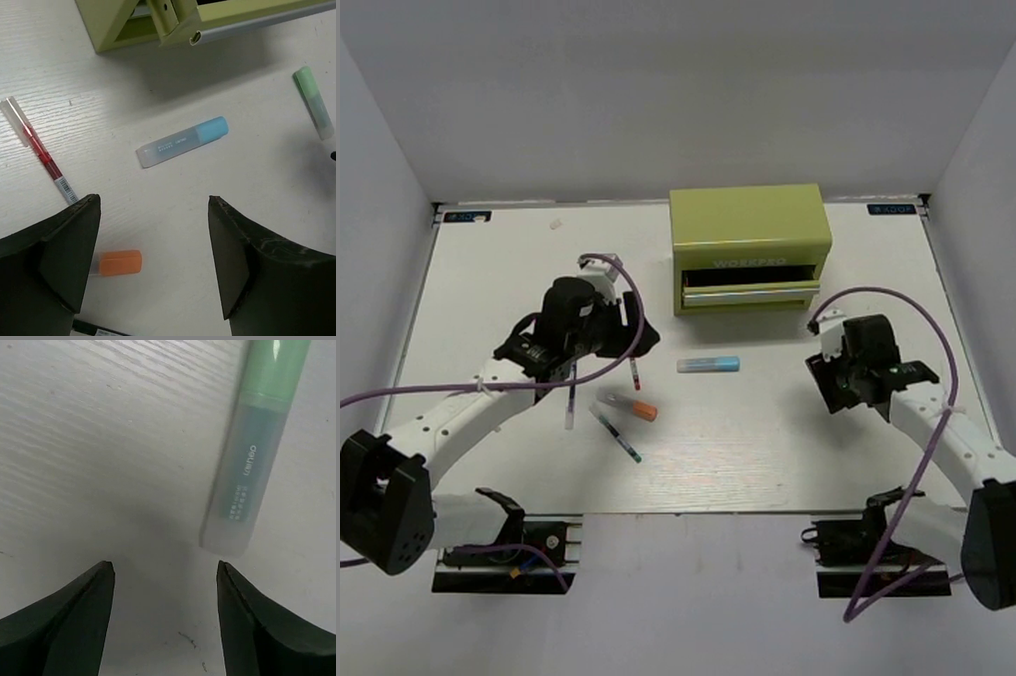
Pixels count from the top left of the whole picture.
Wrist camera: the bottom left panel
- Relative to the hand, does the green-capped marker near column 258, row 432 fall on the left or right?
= right
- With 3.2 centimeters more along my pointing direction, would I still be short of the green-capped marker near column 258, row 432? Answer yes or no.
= yes
